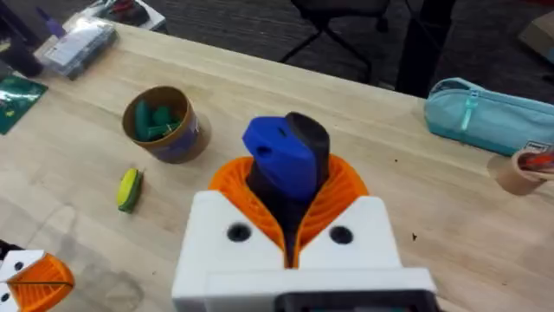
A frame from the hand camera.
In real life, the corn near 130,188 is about 91 mm long.
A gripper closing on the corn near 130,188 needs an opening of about 44 mm.
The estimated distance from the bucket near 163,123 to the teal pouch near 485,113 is 618 mm.
